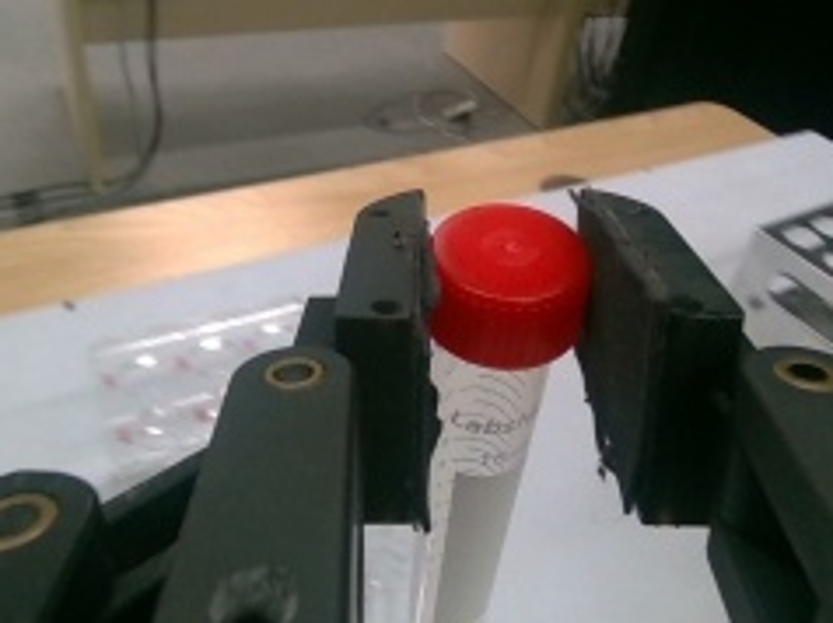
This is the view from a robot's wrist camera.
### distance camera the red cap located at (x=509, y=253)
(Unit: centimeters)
about 10.1 cm

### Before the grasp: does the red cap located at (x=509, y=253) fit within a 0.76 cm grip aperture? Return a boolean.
false

